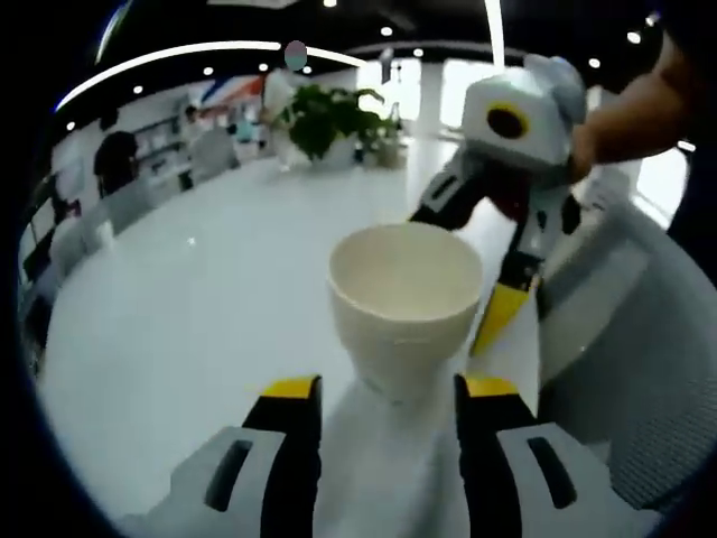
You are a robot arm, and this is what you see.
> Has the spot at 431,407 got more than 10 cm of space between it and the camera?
Yes.
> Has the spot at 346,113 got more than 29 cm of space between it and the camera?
Yes.
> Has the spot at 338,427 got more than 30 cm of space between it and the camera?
No.
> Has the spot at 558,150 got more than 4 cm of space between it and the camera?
Yes.
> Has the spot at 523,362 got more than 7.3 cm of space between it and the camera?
Yes.
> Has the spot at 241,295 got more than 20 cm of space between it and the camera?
Yes.
